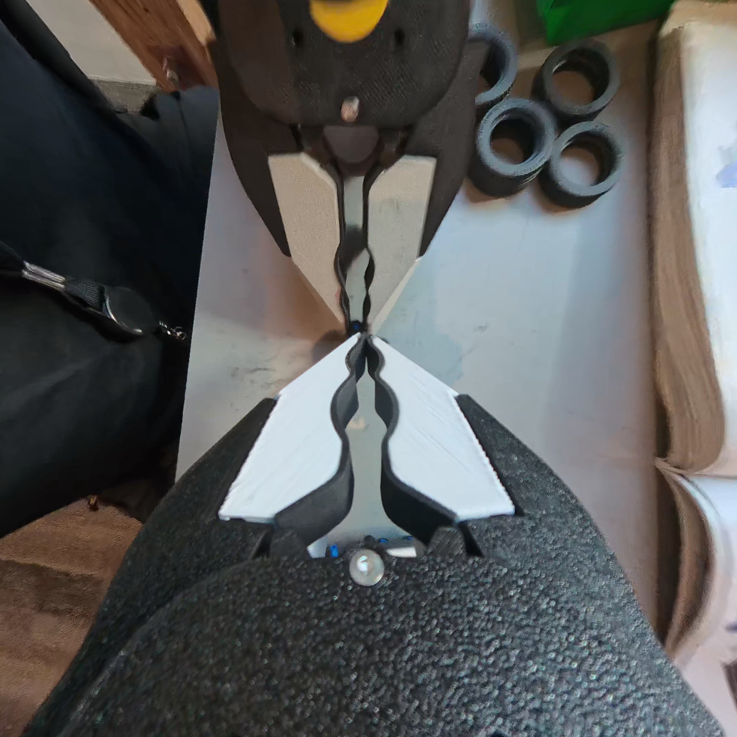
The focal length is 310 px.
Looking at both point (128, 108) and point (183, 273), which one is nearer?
point (183, 273)

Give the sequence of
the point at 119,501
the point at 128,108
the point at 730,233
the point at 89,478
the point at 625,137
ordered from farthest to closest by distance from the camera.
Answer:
1. the point at 128,108
2. the point at 119,501
3. the point at 89,478
4. the point at 625,137
5. the point at 730,233

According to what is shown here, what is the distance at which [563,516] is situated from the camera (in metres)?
0.064

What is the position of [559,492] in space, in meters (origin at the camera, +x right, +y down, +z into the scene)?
(0.042, 0.027, 0.068)

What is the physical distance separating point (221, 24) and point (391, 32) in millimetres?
50

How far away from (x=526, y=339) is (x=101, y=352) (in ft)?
0.836

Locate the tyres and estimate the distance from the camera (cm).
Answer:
(546,131), 16.5 cm

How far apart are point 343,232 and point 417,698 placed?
140 mm

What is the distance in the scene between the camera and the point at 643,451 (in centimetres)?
18.6

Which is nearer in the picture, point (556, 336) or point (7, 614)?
point (556, 336)

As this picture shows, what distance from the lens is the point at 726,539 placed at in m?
0.152

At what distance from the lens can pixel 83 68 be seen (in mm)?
935

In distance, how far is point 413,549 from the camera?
0.568 feet

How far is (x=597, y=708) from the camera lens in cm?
3.8

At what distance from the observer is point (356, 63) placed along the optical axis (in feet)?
0.311

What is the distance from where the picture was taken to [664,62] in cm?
17.1

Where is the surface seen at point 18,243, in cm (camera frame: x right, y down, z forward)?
(-16.8, -6.0, 14.8)

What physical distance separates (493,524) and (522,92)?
242mm
